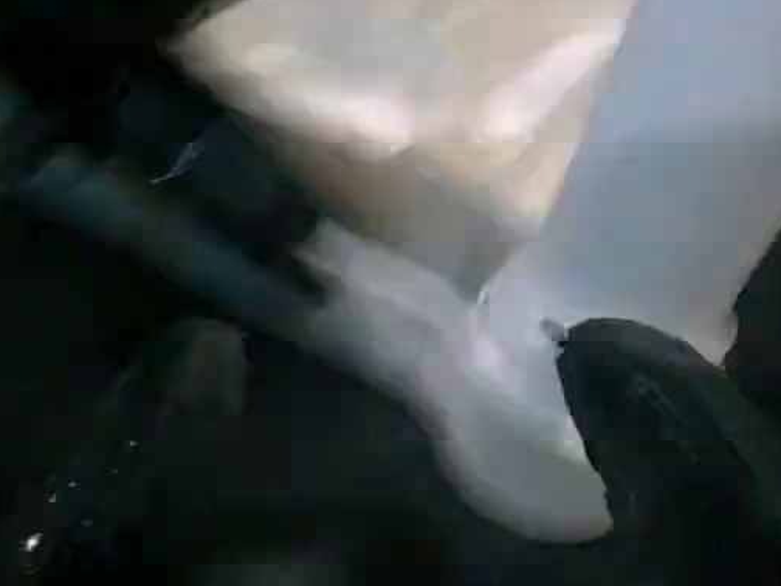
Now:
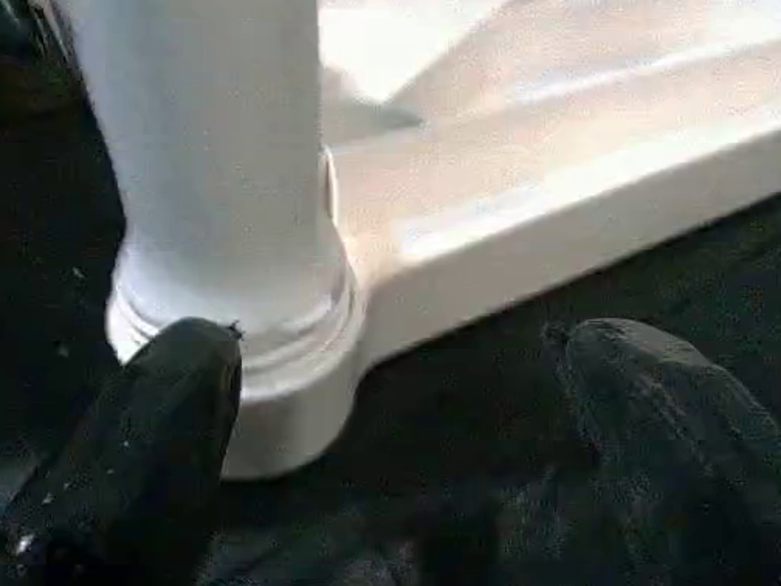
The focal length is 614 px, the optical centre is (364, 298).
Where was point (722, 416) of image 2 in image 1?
on the gripper
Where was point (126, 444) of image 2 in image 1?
on the gripper
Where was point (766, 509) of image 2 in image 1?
on the gripper
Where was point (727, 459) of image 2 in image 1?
on the gripper
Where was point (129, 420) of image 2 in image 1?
on the gripper
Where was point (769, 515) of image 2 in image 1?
on the gripper
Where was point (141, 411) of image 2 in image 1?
on the gripper
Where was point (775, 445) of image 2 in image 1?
on the gripper
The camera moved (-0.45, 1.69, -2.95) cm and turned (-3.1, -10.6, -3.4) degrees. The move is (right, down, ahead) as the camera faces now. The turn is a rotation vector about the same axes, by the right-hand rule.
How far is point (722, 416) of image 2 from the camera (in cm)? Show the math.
Match in image 1: it moves with the camera, so can't triangulate
Depth by eye ≈ 7.3 cm
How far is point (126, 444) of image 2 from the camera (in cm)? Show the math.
Match in image 1: it moves with the camera, so can't triangulate
Depth by eye ≈ 6.7 cm
